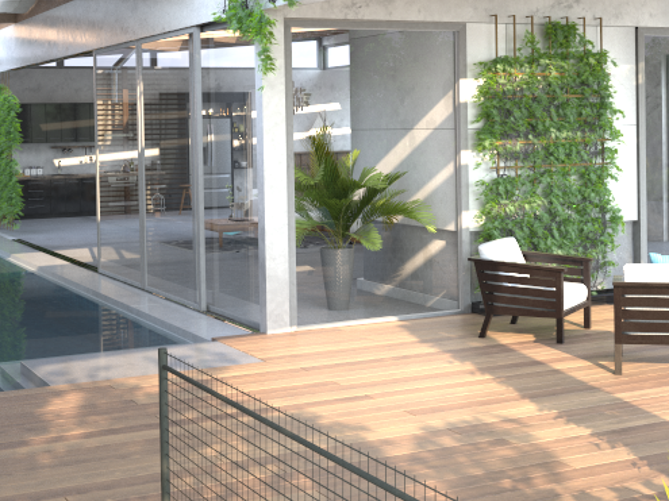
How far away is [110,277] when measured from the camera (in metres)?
14.3

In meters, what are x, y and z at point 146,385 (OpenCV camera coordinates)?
(-1.27, 0.91, 8.23)

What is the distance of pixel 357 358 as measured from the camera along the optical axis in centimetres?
901

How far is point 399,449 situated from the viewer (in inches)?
257

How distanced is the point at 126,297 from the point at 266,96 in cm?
361

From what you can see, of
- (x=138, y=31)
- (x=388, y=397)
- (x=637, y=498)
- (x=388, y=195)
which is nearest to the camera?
(x=637, y=498)

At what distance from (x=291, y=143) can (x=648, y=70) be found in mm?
3970

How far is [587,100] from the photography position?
1127 centimetres

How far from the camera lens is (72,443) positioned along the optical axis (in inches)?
267

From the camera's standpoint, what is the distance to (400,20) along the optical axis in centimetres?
1045

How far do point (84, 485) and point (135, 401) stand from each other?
1771mm

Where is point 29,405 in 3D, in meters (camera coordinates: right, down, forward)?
(-1.93, 0.98, 7.70)

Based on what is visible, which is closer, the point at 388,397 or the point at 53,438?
the point at 53,438

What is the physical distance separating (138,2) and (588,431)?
7849mm

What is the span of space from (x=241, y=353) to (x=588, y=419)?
10.4 ft

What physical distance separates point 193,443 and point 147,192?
21.3 ft

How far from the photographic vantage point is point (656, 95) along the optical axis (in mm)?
11851

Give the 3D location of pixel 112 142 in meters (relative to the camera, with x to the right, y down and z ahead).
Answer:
(-2.59, -1.27, 13.98)

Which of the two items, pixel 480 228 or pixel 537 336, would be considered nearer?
pixel 537 336

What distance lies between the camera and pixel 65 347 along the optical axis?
10174 mm

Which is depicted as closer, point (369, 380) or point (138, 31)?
point (369, 380)

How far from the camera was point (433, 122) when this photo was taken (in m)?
10.7

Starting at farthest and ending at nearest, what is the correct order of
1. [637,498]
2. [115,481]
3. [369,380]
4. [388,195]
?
[388,195] → [369,380] → [115,481] → [637,498]
